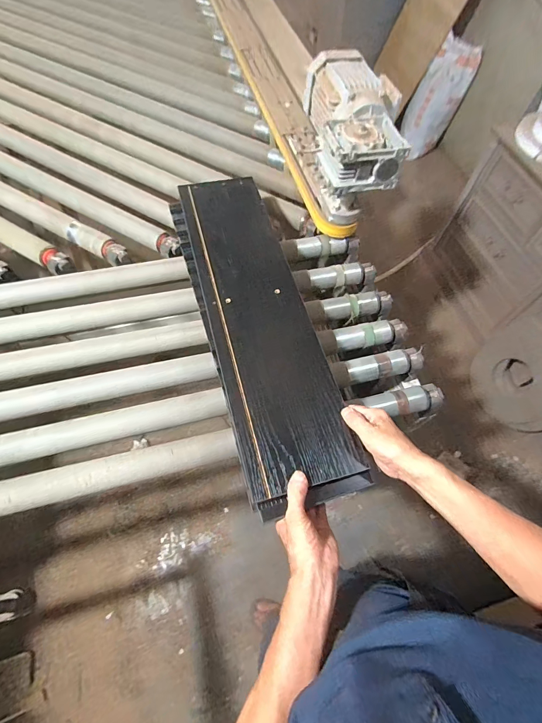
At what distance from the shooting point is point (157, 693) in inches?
44.89

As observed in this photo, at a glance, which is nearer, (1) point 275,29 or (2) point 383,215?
(1) point 275,29

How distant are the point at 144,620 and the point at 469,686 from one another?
1337mm

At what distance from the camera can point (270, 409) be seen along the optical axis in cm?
53.5

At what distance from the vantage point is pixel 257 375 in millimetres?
565

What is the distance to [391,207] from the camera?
2223mm

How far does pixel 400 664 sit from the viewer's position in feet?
0.969

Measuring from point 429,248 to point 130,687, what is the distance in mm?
2332

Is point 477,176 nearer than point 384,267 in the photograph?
Yes

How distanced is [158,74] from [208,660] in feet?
6.817

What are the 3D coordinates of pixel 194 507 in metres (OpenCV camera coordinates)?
(-0.311, 0.591, 1.385)

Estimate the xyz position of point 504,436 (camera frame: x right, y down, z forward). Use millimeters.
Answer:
(1133, 365, 1662)

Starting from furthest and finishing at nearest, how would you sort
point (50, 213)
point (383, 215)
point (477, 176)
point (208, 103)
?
point (383, 215), point (477, 176), point (208, 103), point (50, 213)

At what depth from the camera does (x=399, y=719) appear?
0.241 meters

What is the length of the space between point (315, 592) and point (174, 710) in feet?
3.864

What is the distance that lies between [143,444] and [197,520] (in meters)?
0.394

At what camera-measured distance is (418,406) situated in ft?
2.202

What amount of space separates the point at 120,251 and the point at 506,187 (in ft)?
5.220

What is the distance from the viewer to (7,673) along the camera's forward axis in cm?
108.6

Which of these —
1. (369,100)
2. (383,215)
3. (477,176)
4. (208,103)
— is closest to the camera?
(369,100)

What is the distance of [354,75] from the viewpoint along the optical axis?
71.2 centimetres

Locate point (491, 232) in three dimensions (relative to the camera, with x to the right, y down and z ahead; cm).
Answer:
(103.2, -60.5, 160.3)

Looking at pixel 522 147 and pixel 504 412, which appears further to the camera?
pixel 504 412
